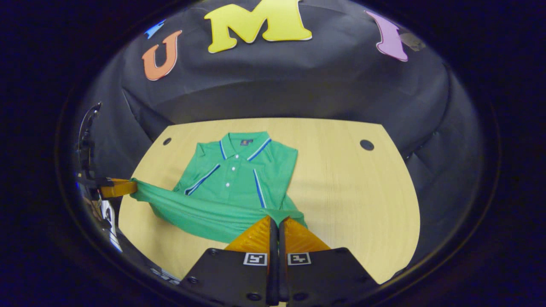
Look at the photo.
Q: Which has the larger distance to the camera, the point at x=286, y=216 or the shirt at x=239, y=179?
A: The shirt at x=239, y=179
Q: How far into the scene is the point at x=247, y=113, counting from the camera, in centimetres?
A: 54.7 cm
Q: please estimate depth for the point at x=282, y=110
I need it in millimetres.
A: 516 mm
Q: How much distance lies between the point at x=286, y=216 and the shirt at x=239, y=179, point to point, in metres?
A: 0.249 m
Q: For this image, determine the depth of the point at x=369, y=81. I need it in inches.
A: 12.4 in
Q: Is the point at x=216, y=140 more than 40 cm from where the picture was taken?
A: Yes
